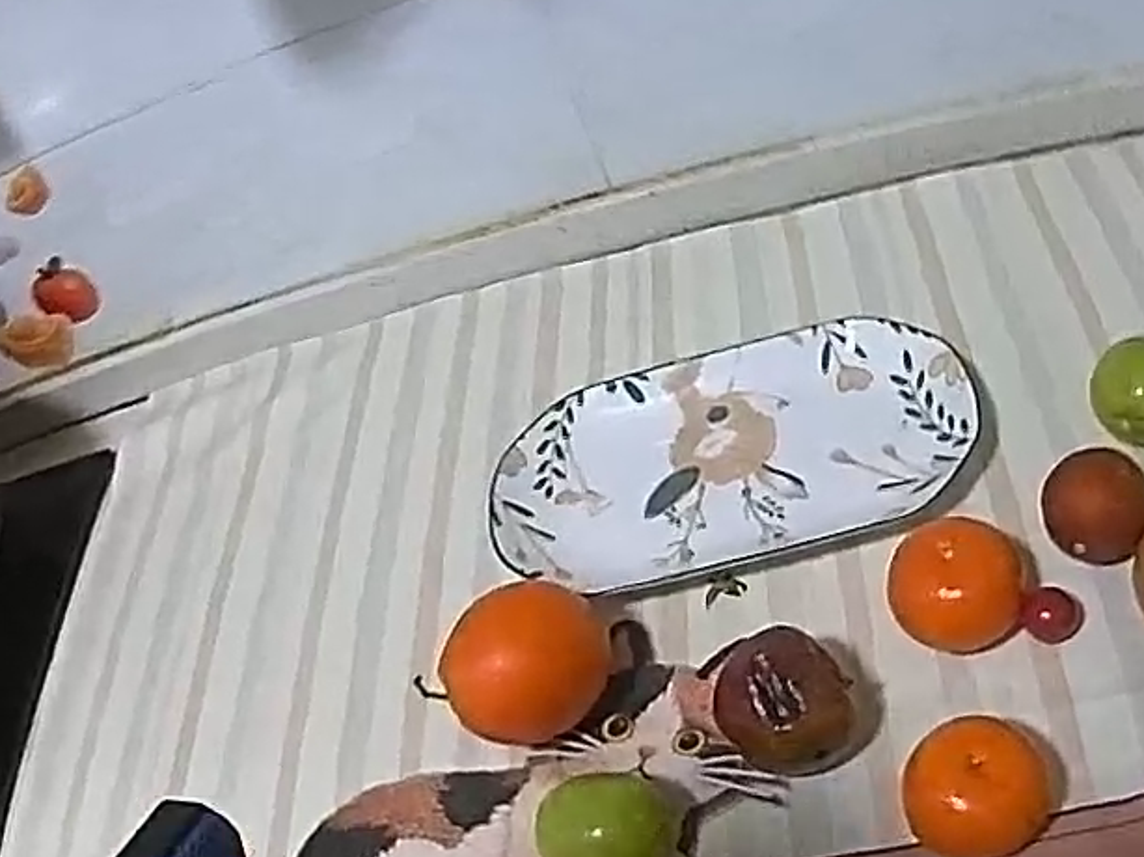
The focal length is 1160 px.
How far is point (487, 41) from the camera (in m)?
0.684
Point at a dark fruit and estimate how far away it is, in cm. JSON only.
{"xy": [1100, 498], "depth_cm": 51.7}
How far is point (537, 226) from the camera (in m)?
0.785
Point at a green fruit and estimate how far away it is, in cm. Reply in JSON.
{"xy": [602, 826], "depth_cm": 47.3}
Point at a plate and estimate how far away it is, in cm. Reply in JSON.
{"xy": [748, 455], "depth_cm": 63.4}
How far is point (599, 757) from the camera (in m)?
0.542
